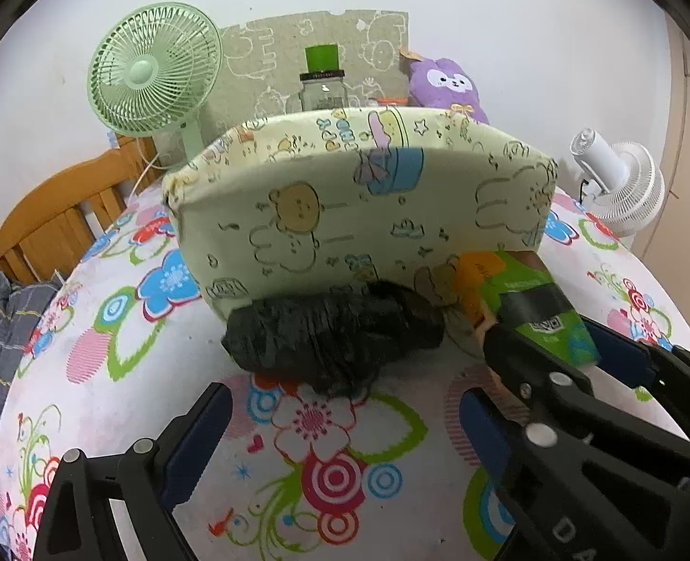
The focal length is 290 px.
In this photo, of the point at (323, 532) and the point at (199, 355), the more distant one is the point at (199, 355).
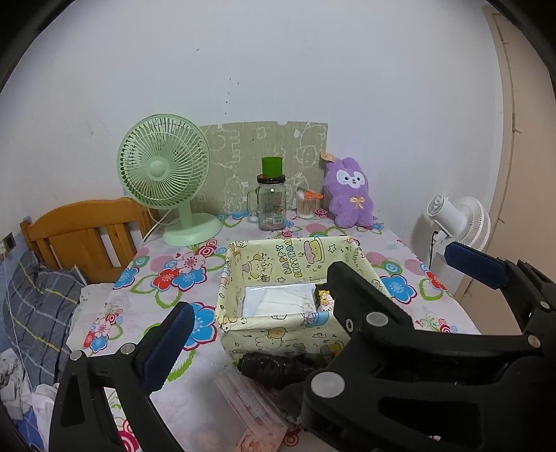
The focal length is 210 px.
In this photo, of the point at (411, 301) and the point at (315, 321), the more distant one is the point at (411, 301).
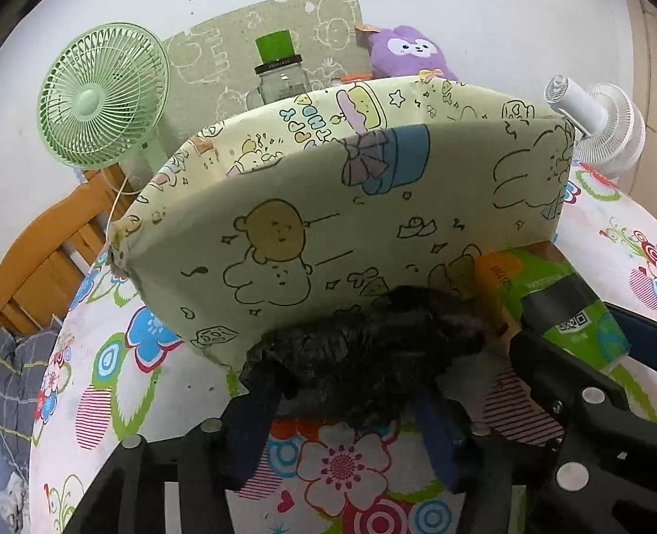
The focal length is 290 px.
In this photo, of the point at (252, 447) and the point at (505, 86), the more distant one is the point at (505, 86).
